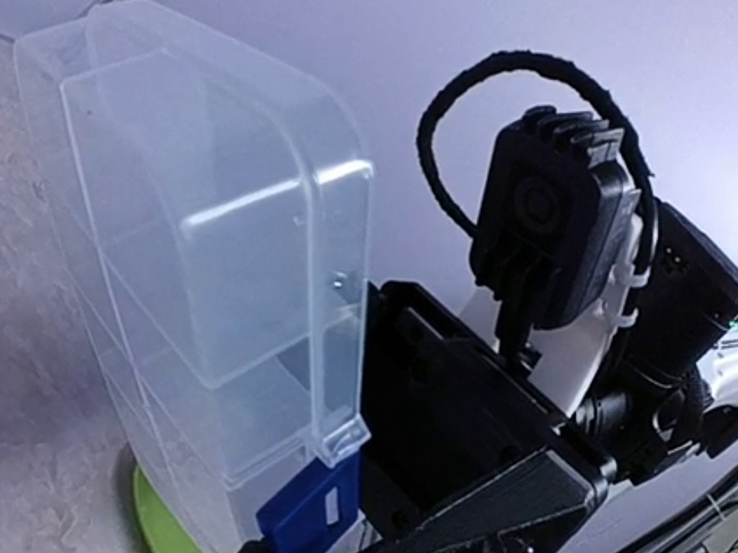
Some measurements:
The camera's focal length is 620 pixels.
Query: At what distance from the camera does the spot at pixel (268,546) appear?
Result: 9.2 cm
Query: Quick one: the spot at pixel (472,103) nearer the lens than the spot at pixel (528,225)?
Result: no
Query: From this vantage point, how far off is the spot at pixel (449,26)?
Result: 70.4 cm
